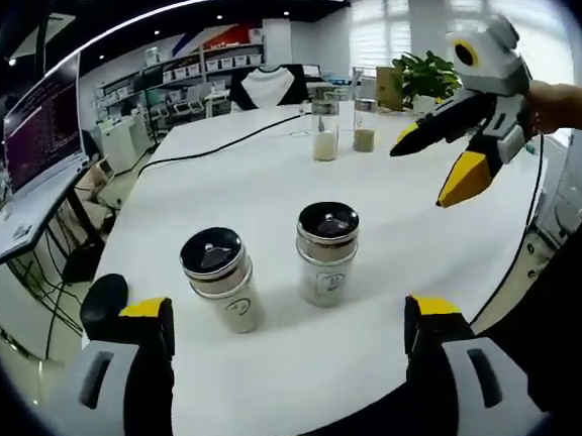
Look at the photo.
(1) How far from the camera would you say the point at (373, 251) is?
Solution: Approximately 20.3 centimetres.
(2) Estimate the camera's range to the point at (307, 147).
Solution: Approximately 40.7 centimetres.
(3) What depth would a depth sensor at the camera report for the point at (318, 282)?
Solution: Approximately 14.8 centimetres.
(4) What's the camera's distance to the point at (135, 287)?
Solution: Approximately 18.9 centimetres.
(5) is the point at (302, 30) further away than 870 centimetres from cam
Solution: No.
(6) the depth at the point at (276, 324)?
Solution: Approximately 15.9 centimetres.
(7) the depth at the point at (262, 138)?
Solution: Approximately 48.0 centimetres.
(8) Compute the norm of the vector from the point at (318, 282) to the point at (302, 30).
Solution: Approximately 563.7 centimetres.
